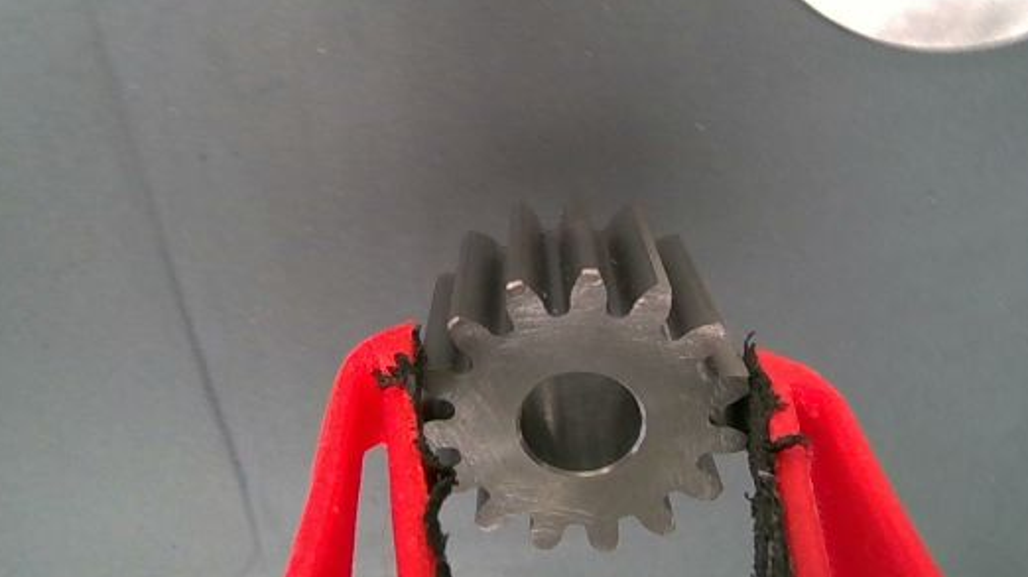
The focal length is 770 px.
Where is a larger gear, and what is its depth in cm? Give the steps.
Position in the image: (583, 373)
Edge pixels: (427, 375), (746, 381)
Span in the image = √((746 - 427)² + (381 - 375)²) = 319 px
Actual span ≈ 3.6 cm
Depth = focal length × actual span / span in the image = 770 × 3.6 / 319 = 8.7 cm
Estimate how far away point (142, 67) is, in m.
0.208
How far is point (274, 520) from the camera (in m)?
0.277
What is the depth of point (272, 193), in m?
0.225
